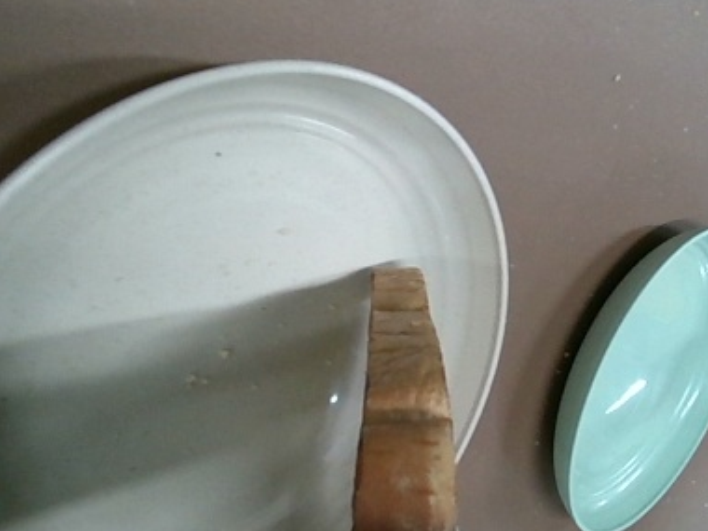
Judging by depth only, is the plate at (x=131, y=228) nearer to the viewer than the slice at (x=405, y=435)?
No.
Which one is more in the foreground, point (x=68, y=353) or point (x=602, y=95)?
point (x=68, y=353)
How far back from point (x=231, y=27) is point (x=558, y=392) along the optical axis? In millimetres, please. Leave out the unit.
184
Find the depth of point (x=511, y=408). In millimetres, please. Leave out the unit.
357
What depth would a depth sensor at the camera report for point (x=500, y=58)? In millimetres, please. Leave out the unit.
266
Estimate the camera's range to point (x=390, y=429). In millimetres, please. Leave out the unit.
133
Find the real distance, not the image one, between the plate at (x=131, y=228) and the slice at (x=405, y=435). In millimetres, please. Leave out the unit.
92
